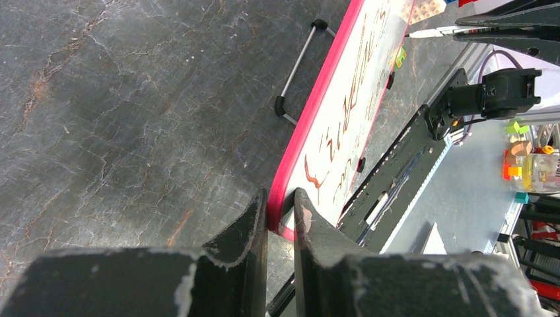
Input: In this photo, does the spot at (263, 50) lie less than 0.15 metres from the point the shot was taken from?
Output: No
Input: How far away does the spot at (443, 164) sit from the point where this was shot?
Output: Close to 0.616 metres.
Input: Judging from the image, how far is the spot at (443, 164) from the spot at (369, 218)?
Output: It comes to 0.262 metres.
Input: In this image, is the spot at (207, 57) over 0.14 metres away from the camera?
Output: Yes
